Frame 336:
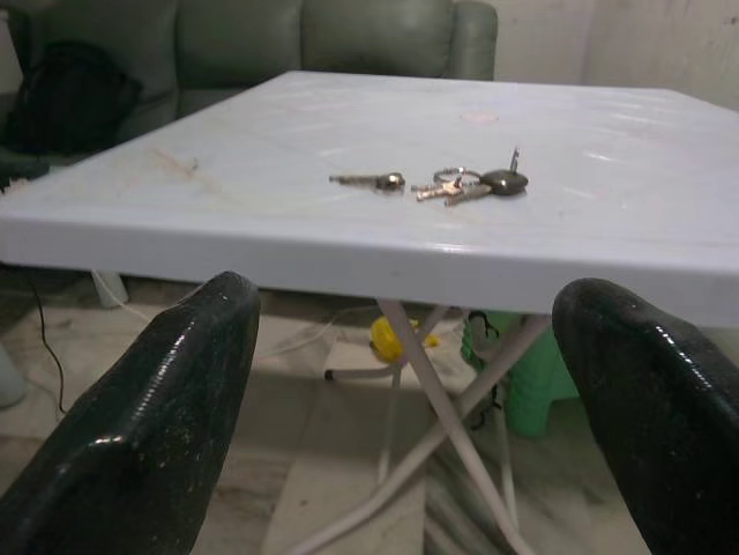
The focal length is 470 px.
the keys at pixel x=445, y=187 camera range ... 375 millimetres
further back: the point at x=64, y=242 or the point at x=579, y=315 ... the point at x=64, y=242
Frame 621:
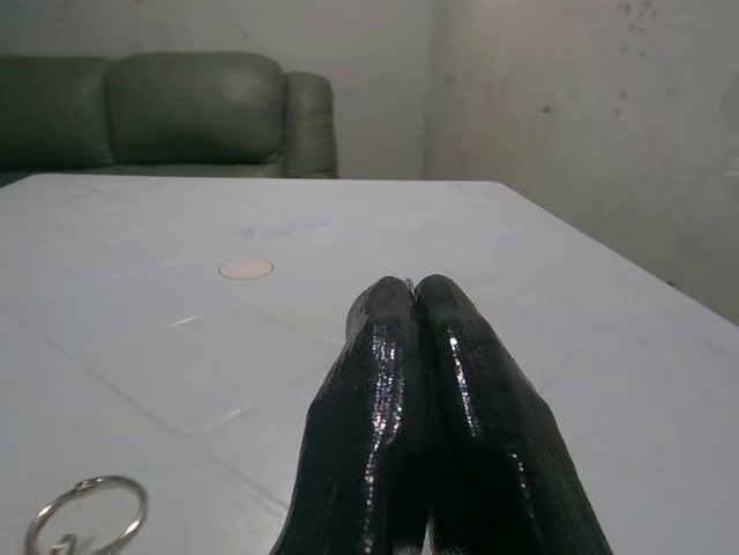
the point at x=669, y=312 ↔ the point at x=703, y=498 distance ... 207 millimetres
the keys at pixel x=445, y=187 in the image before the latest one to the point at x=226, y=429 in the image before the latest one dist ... 321 millimetres
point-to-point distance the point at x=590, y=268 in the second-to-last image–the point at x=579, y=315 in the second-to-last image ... 210 millimetres
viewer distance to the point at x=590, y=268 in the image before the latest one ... 281 millimetres
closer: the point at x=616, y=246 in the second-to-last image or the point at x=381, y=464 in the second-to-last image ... the point at x=616, y=246 in the second-to-last image
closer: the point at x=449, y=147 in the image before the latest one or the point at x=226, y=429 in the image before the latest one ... the point at x=226, y=429 in the image before the latest one
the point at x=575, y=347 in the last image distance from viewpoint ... 329 millimetres
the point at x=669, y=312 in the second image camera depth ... 381 millimetres
